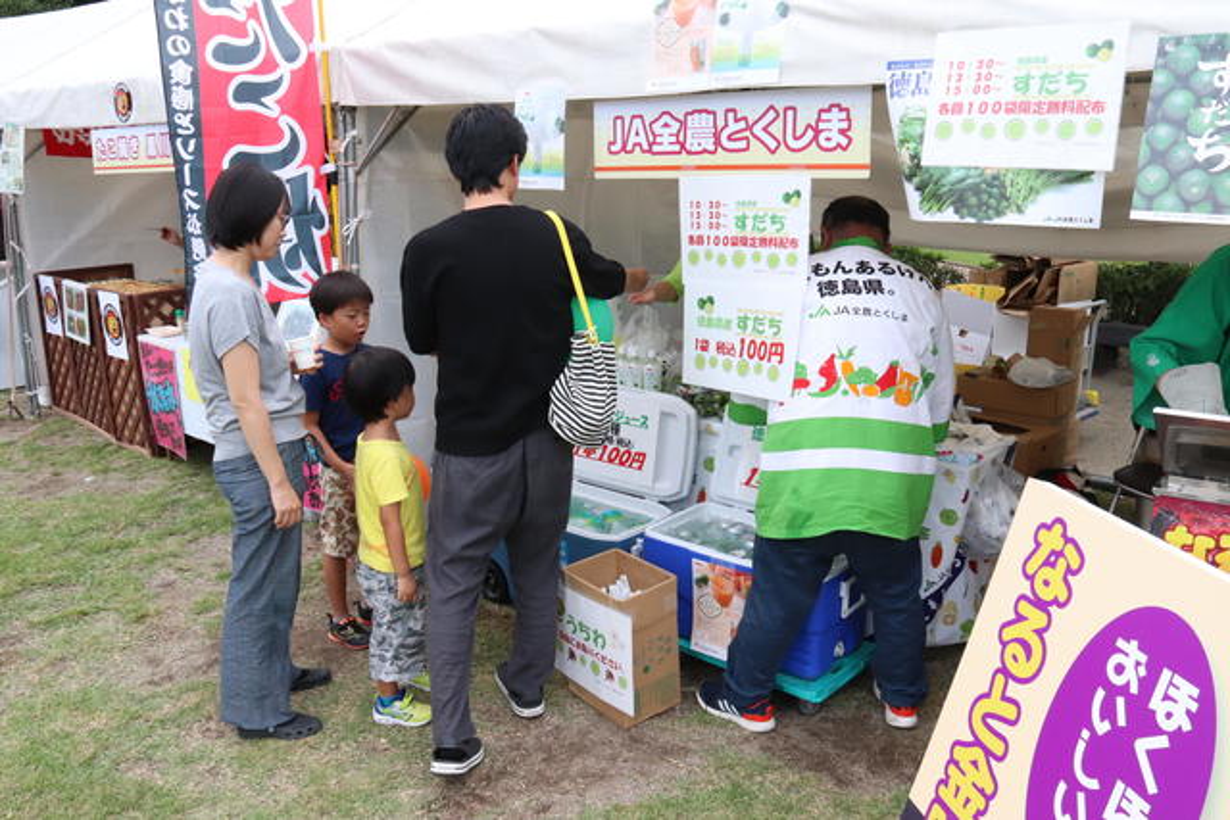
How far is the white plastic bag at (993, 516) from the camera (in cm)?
338.5
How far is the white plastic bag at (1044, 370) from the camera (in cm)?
495.9
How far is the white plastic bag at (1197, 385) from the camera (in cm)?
297.5
